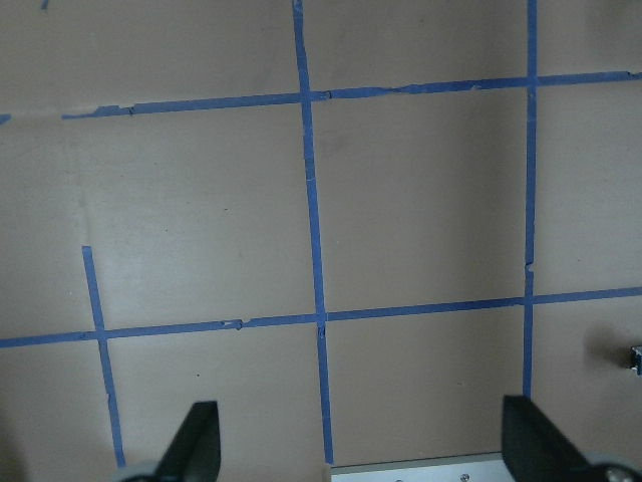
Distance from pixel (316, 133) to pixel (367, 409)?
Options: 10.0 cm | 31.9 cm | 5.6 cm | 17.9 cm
31.9 cm

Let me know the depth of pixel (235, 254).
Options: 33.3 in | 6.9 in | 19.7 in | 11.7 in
19.7 in

